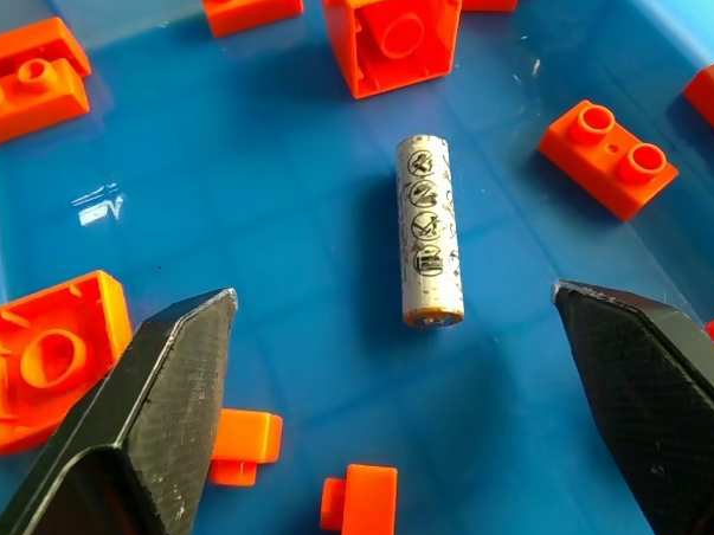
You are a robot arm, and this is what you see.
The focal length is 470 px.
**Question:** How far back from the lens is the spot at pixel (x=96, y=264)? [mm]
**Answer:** 123 millimeters

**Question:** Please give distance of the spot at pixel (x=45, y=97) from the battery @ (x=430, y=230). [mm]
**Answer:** 117 millimeters

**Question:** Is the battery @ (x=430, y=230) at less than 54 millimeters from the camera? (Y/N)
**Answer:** N

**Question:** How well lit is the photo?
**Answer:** The photo is brightly lit, with some glare reflecting off the shiny surface.

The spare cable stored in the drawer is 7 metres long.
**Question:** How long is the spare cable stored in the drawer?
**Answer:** 7 metres

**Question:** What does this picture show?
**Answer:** A worn white cylindrical battery lies on a blue surface between two dark gripper jaws, with orange-red toy bricks scattered around it.

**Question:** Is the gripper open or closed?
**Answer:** The gripper is open, with its two dark jaws spread apart.

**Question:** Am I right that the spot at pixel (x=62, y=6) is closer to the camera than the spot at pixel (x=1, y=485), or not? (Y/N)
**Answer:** N

